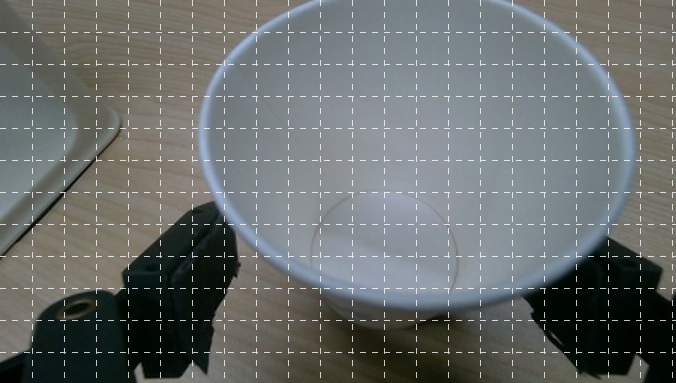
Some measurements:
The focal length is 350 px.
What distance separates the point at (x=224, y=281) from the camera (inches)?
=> 3.2 inches
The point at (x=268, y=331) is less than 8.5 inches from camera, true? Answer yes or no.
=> yes
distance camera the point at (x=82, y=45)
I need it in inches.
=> 8.1 inches
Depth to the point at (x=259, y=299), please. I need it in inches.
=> 4.9 inches
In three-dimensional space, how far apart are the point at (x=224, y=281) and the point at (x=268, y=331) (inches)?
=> 1.8 inches
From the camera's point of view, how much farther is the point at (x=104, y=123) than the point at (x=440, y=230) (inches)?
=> 1.9 inches
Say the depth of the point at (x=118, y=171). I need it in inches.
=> 6.2 inches
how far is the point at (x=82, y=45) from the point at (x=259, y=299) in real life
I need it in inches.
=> 7.7 inches
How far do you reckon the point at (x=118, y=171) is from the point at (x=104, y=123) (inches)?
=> 1.0 inches
